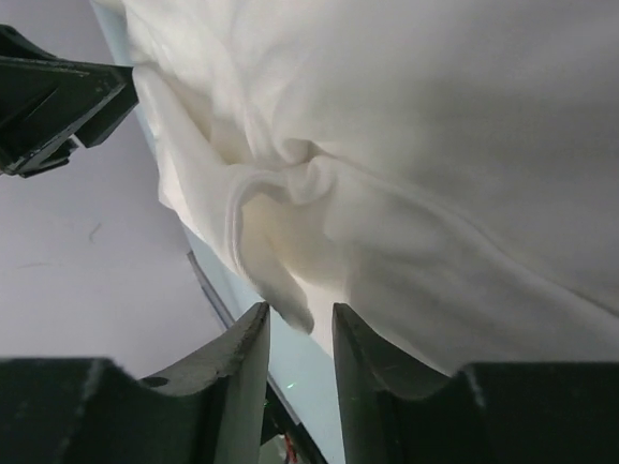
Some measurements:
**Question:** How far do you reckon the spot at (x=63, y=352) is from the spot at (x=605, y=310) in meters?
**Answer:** 0.853 metres

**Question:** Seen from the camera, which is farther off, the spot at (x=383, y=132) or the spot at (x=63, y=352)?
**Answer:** the spot at (x=63, y=352)

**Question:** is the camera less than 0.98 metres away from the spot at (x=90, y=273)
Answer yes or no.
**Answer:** yes

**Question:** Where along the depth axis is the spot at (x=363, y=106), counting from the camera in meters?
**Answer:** 0.089 metres

